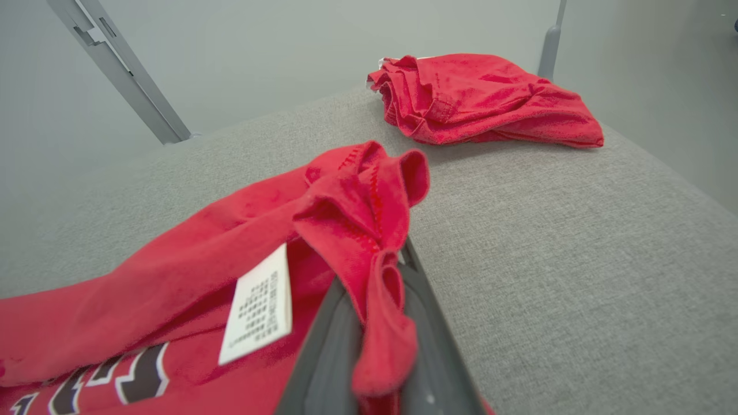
How far away does the spot at [518, 275] sit from the point where this was shot (cm)?
Answer:
Estimated at 15.7 centimeters.
The spot at [251, 63] is further than the spot at [578, 308] by how much (cm)?
Answer:
47.2 centimeters behind.
How far back from the lens is the spot at [267, 153] (cm)?
Answer:
Roughly 28.7 centimeters from the viewpoint.
depth of the spot at [279, 81]
Report lengths in cm.
Answer:
Its depth is about 65.2 centimeters.
The spot at [128, 34] closer than the spot at [510, 152]?
Answer:
no
I'd like to know the distance between the spot at [279, 81] and the spot at [251, 63]. Report lengths in cm.
Answer:
It comes to 6.8 centimeters.
If I drew a straight line from the spot at [510, 152] to the spot at [578, 308], how long would it be (cm)?
Answer:
My estimate is 12.9 centimeters.
